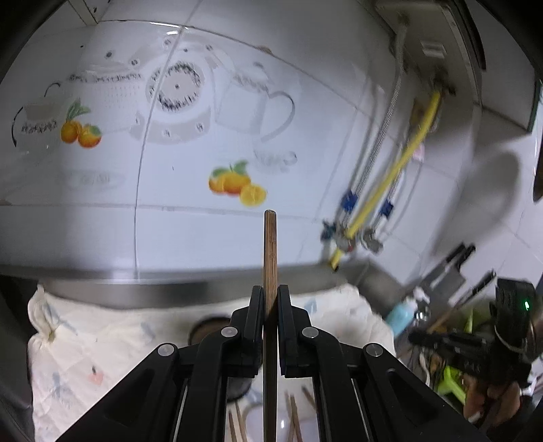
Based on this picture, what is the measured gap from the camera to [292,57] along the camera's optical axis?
0.224m

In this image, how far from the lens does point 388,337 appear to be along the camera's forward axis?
17.34 inches

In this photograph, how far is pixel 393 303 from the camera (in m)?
0.545

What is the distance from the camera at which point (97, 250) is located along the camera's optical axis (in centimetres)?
23.0

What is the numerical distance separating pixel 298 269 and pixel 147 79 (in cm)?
44.2

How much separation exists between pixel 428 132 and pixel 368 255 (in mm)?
451

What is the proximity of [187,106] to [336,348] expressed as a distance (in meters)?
0.276

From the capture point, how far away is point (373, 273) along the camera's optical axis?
0.612m

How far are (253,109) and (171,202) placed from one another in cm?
17.1

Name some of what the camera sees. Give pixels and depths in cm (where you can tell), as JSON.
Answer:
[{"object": "green basket", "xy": [451, 384]}, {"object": "black holder cup", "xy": [209, 328]}, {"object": "brown chopstick", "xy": [270, 252], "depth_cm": 12.4}]

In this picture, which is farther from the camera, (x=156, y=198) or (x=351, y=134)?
(x=351, y=134)

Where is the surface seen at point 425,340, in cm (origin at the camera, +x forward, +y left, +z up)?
(16.9, -17.6, -12.0)

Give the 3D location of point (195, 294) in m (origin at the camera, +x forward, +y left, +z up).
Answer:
(0.334, 0.131, -0.101)

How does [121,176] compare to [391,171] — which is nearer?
[121,176]

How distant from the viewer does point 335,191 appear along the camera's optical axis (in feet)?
1.361

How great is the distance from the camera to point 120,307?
10.36 inches

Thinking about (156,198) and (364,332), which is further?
(364,332)

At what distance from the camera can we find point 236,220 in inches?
13.16
